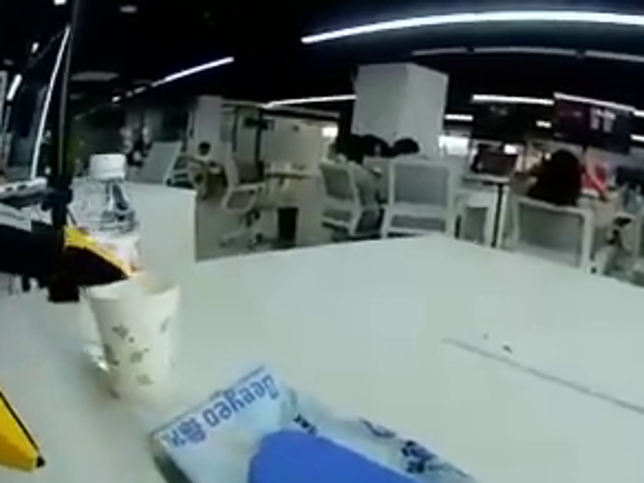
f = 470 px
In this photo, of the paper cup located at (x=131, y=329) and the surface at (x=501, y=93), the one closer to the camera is the paper cup located at (x=131, y=329).
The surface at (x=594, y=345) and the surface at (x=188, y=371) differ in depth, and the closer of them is the surface at (x=188, y=371).
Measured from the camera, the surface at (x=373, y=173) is 344 centimeters away.
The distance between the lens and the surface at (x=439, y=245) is 108 centimeters.
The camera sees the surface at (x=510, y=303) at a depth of 64 centimeters.
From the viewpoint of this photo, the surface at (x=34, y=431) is 27 centimeters away.
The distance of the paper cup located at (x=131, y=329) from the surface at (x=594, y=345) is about 50 centimeters.
